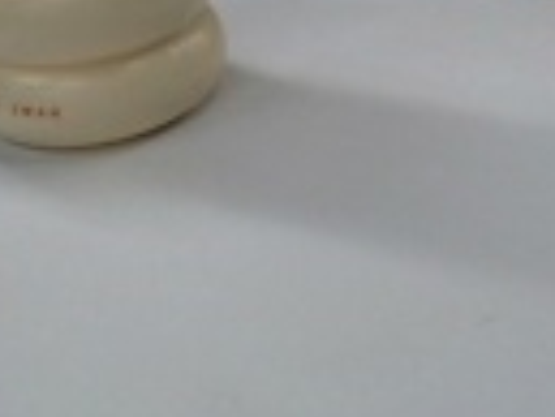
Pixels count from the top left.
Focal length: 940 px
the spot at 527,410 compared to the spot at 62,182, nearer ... the spot at 527,410
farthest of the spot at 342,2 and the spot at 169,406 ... the spot at 342,2
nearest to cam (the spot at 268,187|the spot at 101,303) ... the spot at 101,303
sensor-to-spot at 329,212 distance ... 29 cm
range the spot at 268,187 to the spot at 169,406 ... 10 cm
